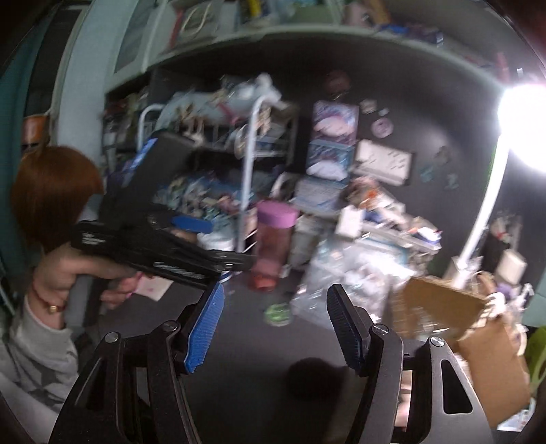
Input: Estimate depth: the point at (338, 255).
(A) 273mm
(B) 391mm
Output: B
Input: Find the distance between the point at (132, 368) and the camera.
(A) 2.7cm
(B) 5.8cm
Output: B
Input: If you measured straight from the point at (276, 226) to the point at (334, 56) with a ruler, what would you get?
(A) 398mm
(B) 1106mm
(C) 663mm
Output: A
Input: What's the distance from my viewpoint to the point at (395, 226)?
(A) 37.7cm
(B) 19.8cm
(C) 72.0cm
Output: A
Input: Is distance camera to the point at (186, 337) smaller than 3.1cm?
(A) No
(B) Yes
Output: A
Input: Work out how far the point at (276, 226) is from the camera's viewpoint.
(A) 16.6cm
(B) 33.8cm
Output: B
